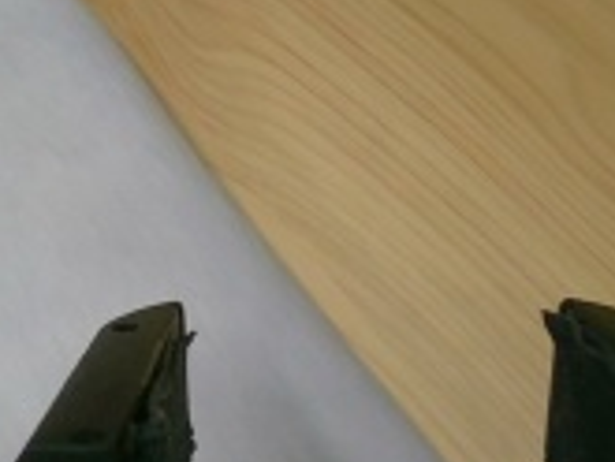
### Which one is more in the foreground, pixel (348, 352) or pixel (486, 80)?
Pixel (348, 352).

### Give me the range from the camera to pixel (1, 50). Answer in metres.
0.232 m.

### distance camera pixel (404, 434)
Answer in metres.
0.175 m.

